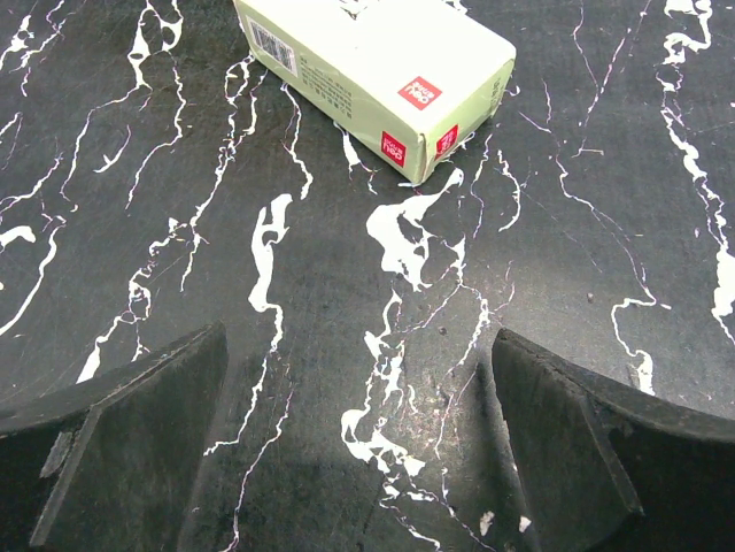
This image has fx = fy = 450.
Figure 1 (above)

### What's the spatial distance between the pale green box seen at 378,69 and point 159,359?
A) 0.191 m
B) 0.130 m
B) 0.130 m

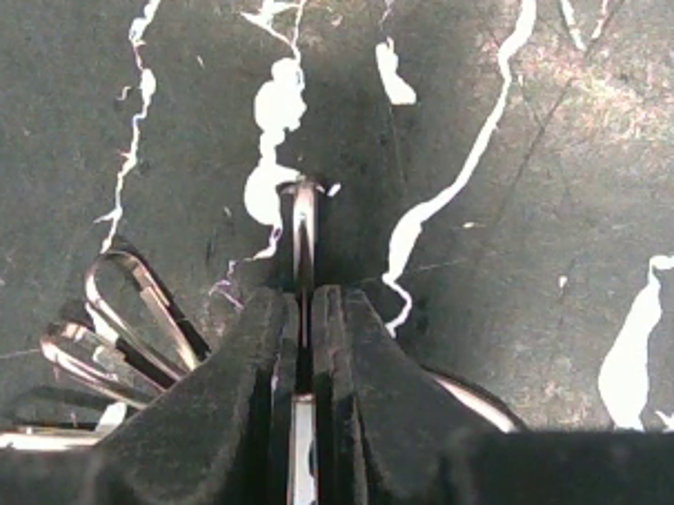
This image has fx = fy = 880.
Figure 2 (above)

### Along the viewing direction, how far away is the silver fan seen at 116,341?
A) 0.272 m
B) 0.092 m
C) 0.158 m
C) 0.158 m

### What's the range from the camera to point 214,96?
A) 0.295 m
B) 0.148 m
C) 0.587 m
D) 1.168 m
B) 0.148 m

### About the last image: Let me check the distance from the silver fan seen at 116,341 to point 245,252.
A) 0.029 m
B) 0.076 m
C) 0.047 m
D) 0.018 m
A) 0.029 m

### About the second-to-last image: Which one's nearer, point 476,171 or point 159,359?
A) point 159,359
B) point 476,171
A) point 159,359

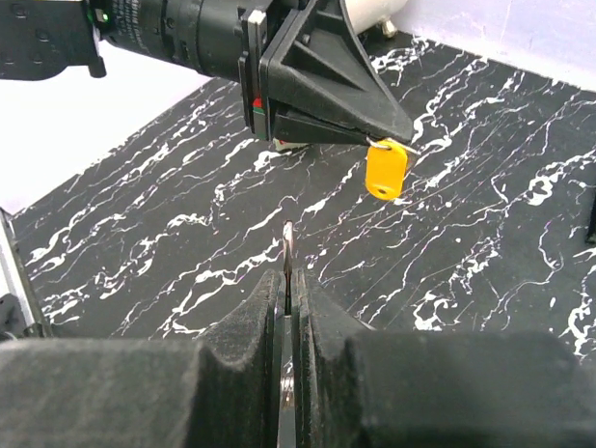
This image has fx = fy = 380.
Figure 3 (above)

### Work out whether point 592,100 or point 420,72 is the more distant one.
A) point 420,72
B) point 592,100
A) point 420,72

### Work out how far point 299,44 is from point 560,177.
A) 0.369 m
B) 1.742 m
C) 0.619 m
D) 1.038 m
A) 0.369 m

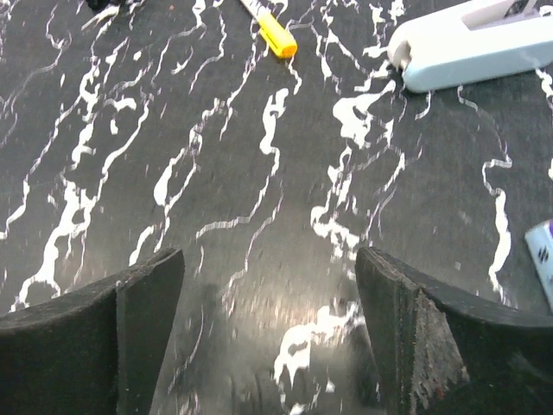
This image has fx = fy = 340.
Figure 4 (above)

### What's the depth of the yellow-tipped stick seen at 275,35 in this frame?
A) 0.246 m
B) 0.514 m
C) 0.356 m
A) 0.246 m

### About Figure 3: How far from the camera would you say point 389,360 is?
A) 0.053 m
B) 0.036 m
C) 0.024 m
B) 0.036 m

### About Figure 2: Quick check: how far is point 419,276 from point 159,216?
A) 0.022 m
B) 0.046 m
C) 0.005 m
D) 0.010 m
B) 0.046 m

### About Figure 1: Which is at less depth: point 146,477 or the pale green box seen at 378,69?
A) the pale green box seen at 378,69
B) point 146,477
B) point 146,477

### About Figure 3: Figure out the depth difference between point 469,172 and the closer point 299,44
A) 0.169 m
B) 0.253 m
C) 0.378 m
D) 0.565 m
B) 0.253 m

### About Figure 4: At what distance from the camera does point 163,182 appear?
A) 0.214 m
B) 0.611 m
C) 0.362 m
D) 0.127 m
A) 0.214 m

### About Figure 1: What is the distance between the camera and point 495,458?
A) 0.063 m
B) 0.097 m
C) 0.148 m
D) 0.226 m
C) 0.148 m

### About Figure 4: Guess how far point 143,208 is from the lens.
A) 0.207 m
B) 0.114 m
A) 0.207 m

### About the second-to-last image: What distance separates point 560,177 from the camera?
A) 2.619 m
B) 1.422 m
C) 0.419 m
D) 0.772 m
C) 0.419 m

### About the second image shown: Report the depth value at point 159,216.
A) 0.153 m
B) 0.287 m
A) 0.153 m

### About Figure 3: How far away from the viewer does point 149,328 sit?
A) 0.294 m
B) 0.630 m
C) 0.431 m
C) 0.431 m

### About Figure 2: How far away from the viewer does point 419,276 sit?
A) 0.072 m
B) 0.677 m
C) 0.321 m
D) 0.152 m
D) 0.152 m

